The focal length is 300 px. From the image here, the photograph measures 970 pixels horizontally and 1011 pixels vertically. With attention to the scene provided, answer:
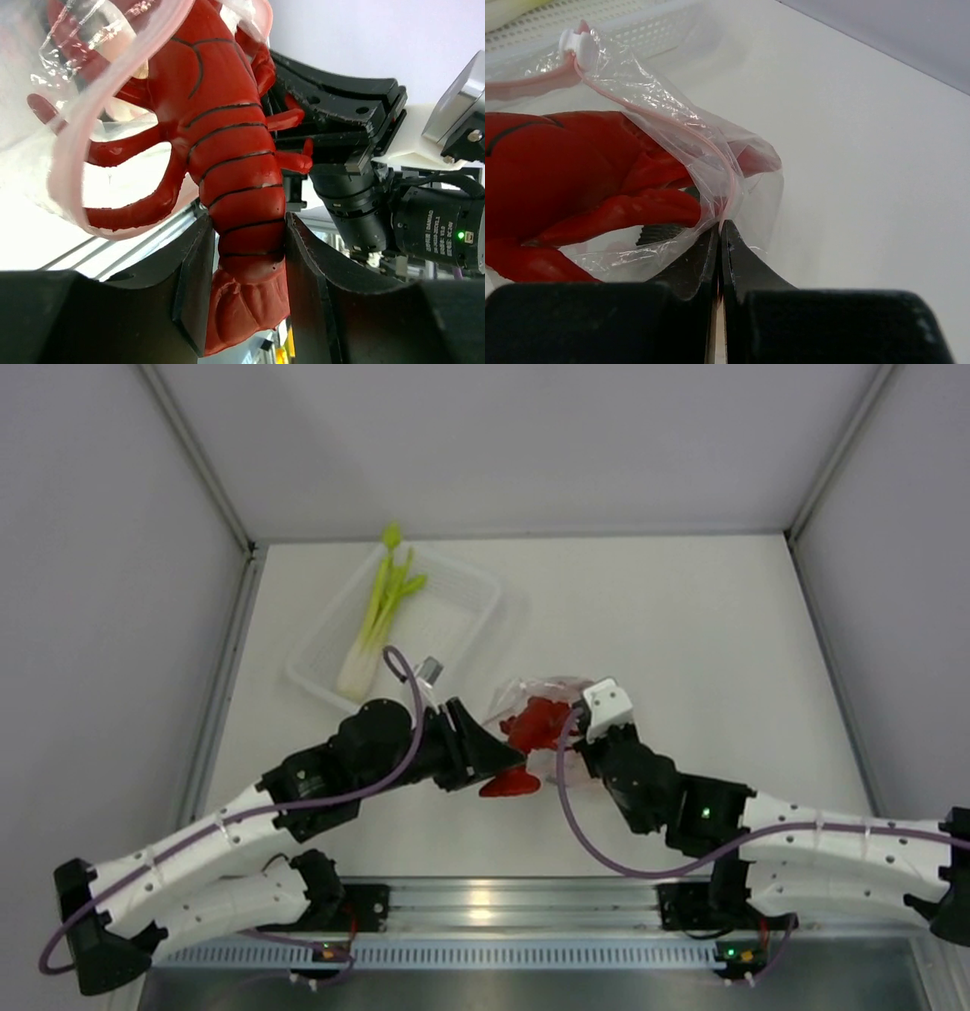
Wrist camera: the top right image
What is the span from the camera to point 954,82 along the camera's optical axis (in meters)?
0.564

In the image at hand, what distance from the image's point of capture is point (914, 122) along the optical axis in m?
0.490

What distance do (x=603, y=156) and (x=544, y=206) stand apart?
3.7 centimetres

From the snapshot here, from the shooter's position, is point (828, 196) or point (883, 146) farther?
point (883, 146)

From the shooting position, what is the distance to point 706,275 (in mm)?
82

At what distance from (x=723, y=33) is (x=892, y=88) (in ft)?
0.995

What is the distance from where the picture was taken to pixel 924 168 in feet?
1.473

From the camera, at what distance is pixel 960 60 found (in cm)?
53.7

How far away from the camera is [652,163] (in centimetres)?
16.6

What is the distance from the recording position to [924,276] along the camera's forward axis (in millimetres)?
368

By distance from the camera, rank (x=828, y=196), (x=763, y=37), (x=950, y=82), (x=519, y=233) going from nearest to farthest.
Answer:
(x=519, y=233), (x=828, y=196), (x=763, y=37), (x=950, y=82)

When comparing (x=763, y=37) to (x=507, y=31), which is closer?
(x=507, y=31)

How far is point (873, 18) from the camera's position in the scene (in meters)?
0.537

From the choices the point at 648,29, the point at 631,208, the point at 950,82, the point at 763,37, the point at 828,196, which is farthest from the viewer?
the point at 950,82

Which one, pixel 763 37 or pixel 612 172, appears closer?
pixel 612 172

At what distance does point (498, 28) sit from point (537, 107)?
14.1 centimetres

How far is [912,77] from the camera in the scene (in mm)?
544

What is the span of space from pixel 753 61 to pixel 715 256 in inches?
16.95

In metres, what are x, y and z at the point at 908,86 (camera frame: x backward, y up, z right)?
(-0.529, 0.168, 0.319)

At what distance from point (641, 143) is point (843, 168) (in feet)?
1.059

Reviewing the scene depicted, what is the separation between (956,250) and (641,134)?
43.6 centimetres

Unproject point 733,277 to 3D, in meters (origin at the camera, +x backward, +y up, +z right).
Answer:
(-0.080, -0.025, 0.002)

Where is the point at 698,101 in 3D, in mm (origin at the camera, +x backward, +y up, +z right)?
(-414, 110, -40)
